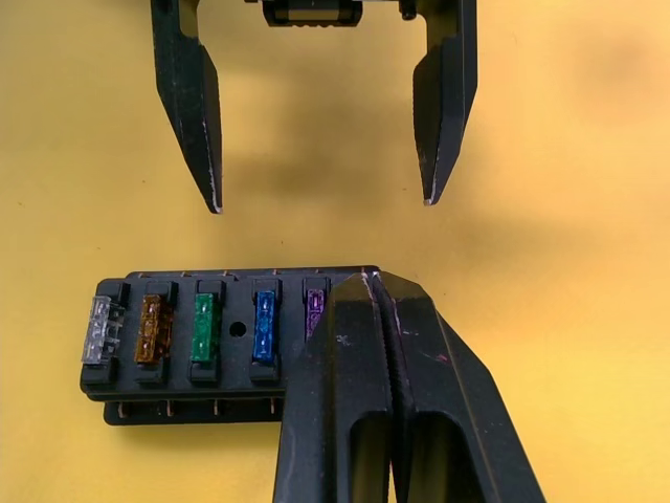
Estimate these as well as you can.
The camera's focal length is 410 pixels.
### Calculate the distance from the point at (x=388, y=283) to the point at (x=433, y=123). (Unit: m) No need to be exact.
0.07 metres

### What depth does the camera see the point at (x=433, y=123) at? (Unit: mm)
133 millimetres

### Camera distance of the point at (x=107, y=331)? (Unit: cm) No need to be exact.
12 centimetres

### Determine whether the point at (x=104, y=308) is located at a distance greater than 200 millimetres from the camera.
no

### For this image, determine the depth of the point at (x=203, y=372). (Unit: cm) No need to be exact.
12 centimetres

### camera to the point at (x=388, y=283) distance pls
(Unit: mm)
90 millimetres

